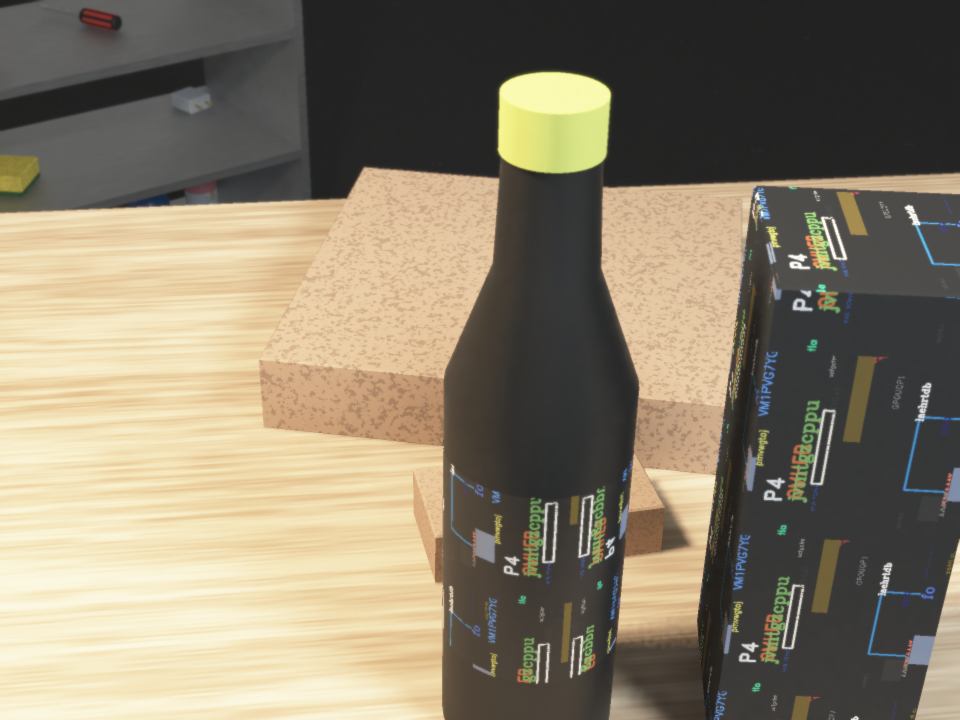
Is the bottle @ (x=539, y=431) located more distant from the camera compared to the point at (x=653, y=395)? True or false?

False

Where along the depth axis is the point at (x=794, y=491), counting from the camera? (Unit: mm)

434 millimeters

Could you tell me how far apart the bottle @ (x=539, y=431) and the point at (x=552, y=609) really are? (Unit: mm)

68 millimeters

